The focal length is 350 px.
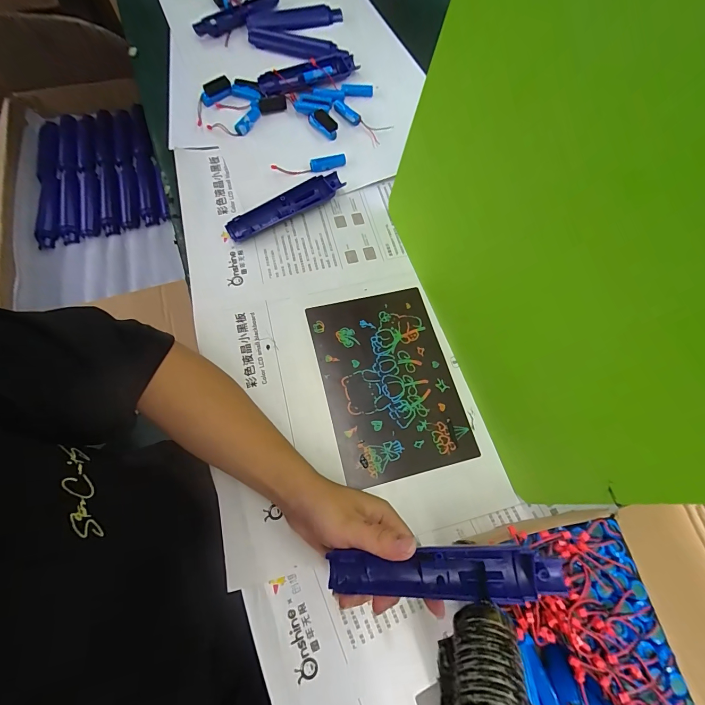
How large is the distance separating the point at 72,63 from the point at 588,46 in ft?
2.533

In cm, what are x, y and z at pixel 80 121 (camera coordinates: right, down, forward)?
(-52.8, -44.8, 67.6)

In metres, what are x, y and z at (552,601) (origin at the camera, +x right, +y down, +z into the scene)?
(0.154, 0.192, 0.268)

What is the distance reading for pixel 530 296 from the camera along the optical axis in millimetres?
578

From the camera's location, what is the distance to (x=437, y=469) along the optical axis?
1.191 ft

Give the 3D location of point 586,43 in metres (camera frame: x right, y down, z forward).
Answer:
(0.237, -0.312, 0.353)

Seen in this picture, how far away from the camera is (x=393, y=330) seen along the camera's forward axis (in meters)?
0.417

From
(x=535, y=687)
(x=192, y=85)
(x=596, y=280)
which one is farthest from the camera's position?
(x=192, y=85)

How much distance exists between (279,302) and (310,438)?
16.6 cm

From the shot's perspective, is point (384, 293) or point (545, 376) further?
point (545, 376)

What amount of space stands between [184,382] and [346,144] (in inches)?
16.37

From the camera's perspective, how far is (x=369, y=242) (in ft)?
1.503

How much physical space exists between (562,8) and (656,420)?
1.933ft

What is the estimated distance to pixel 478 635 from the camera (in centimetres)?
20.7

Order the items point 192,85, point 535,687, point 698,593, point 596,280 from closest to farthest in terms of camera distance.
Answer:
point 535,687, point 698,593, point 596,280, point 192,85

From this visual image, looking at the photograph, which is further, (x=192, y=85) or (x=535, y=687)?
(x=192, y=85)

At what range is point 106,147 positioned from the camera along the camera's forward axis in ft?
2.175

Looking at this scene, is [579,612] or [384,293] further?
[384,293]

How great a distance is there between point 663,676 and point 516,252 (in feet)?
1.566

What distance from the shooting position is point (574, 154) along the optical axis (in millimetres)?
434

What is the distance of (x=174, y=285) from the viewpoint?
21.51 inches

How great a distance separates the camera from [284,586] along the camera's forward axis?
317mm

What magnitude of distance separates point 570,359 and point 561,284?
0.447ft
